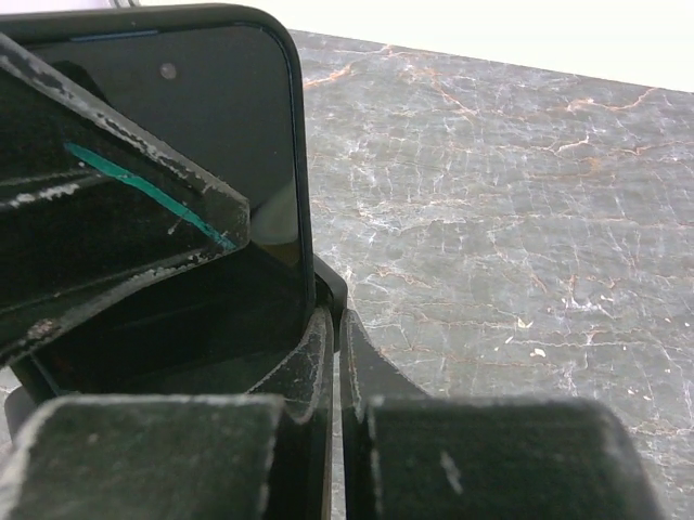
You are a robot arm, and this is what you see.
3D distance between the spot at pixel (x=439, y=100) and the spot at pixel (x=374, y=210) (cm) = 17
foreground pick, the spot at pixel (x=15, y=307) vs the spot at pixel (x=374, y=210) = spot at pixel (x=15, y=307)
viewer distance to the spot at pixel (x=439, y=100) (cm) = 47
